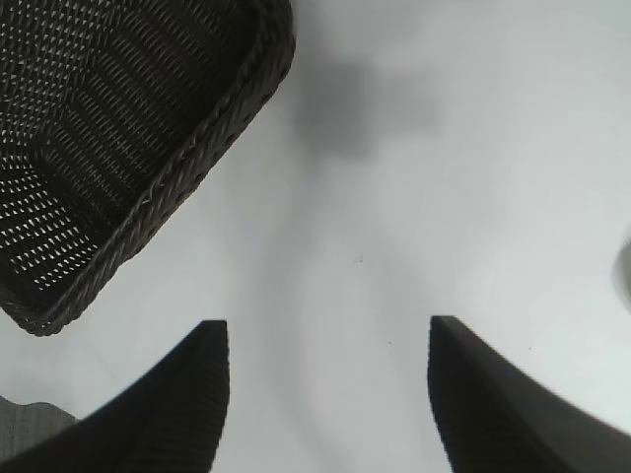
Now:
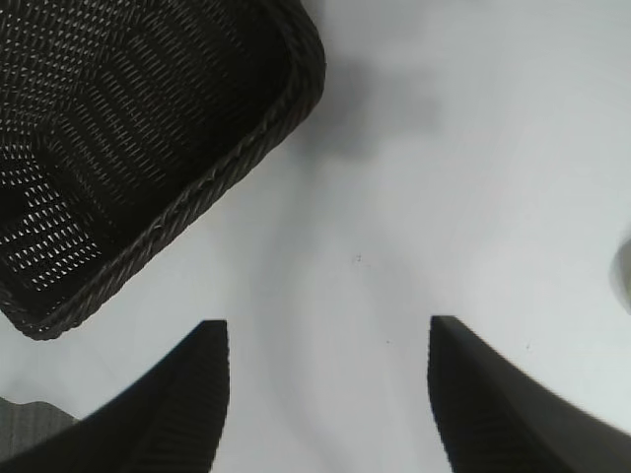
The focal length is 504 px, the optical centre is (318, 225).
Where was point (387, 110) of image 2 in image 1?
[388, 110]
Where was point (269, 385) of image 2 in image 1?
[269, 385]
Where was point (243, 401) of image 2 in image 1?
[243, 400]
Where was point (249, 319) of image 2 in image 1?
[250, 319]
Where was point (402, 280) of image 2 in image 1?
[402, 280]
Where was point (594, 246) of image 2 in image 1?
[595, 247]
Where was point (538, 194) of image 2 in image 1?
[539, 194]
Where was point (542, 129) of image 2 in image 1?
[544, 129]
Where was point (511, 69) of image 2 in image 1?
[512, 68]
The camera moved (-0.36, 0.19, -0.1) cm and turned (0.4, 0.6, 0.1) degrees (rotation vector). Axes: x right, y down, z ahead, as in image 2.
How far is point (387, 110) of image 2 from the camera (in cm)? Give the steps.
Same point in image 1: (388, 110)
Lens distortion: small
Corrected for the turn = (388, 110) rotated by (-0.4, -0.6, -0.1) degrees = (382, 114)
Shift in x = 382 - 387 = -5 px, too small to triangulate
Depth ≈ 30.5 cm
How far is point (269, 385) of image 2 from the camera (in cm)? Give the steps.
Same point in image 1: (269, 385)
Lens distortion: small
Corrected for the turn = (269, 385) rotated by (-0.4, -0.6, -0.1) degrees = (264, 389)
Shift in x = 264 - 269 = -5 px, too small to triangulate
Depth ≈ 34.9 cm
